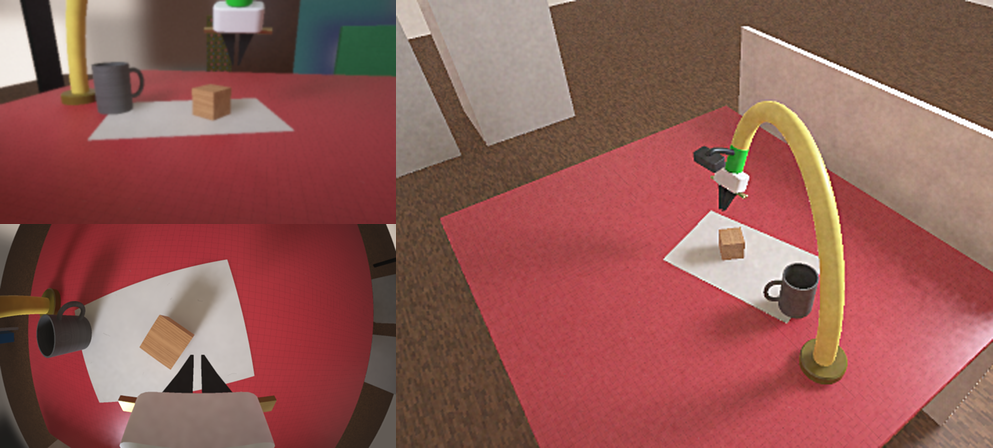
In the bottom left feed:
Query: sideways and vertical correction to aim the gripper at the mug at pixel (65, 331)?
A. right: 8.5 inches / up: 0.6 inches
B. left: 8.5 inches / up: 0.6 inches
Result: B
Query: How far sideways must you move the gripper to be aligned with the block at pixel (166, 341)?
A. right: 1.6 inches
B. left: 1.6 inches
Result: B
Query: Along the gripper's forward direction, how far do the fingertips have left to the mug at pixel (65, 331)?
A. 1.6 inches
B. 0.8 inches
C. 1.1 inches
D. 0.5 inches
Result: A
